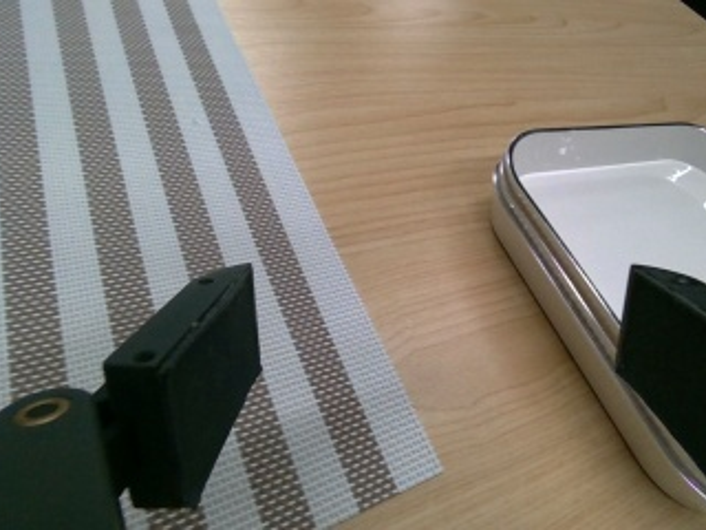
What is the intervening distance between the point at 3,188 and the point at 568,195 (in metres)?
0.209

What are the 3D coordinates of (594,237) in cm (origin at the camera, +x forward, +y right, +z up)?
(19.5, 10.3, 1.2)

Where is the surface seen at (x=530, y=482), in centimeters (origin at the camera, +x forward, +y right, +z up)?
(13.3, 5.1, -6.3)

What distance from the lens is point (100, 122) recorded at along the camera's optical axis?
181 mm

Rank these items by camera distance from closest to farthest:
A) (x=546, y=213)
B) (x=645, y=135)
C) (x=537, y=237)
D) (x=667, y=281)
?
(x=667, y=281) < (x=537, y=237) < (x=546, y=213) < (x=645, y=135)

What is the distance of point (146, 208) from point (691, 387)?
15.6 cm

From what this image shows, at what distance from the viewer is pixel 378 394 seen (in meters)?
0.140

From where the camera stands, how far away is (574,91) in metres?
0.282

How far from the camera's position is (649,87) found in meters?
0.313

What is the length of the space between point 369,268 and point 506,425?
68mm

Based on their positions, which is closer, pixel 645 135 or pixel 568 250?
pixel 568 250

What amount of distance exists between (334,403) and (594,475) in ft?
0.269

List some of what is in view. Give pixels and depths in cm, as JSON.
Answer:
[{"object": "placemat", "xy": [95, 166], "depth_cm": 16.8}]

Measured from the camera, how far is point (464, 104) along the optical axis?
0.244 meters

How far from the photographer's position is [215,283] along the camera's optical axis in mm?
91

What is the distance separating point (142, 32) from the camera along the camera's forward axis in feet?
0.718

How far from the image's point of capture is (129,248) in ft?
0.499

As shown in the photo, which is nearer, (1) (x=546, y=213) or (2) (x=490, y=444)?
(2) (x=490, y=444)
